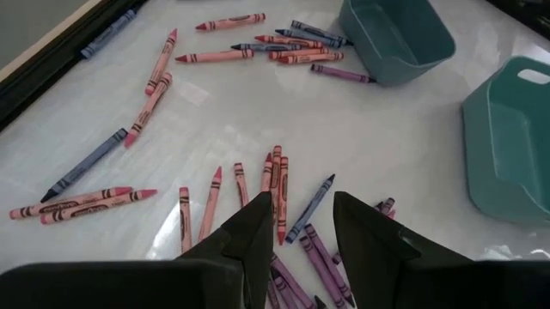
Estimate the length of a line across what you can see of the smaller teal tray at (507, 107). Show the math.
Real size ≈ 20.3 cm
Edges: (506, 63), (506, 220)
Apparent size = 220 - 63 = 157 px
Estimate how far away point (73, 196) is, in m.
0.244
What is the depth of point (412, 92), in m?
0.396
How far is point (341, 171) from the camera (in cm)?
32.4
